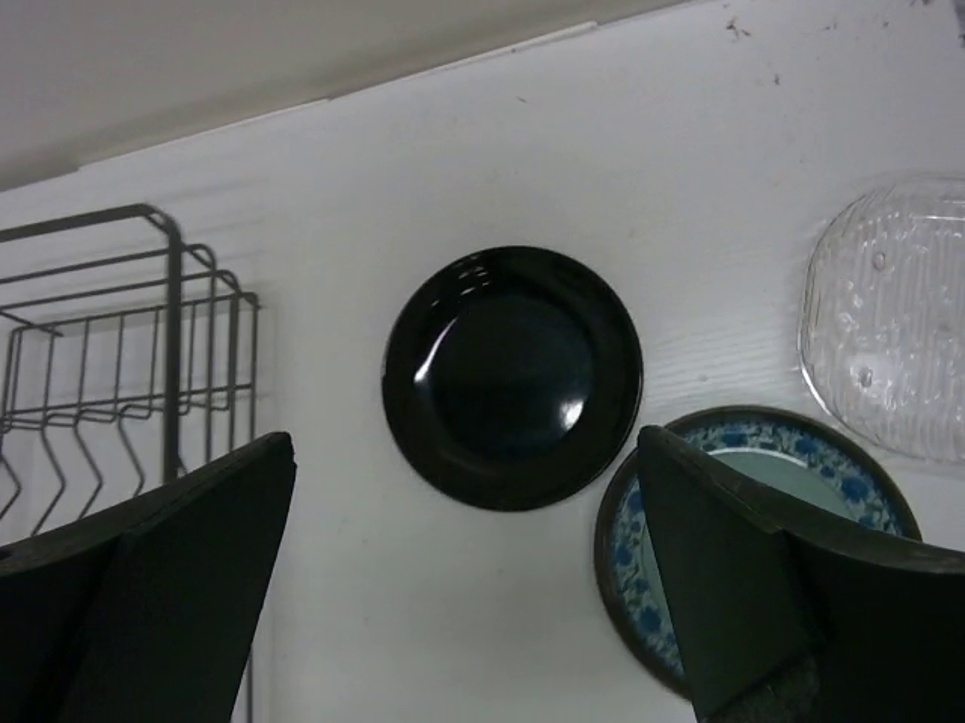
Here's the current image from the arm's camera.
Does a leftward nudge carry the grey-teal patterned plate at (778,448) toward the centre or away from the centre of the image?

toward the centre

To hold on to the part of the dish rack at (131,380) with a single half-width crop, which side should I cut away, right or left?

right

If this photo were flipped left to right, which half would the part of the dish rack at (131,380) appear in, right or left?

right

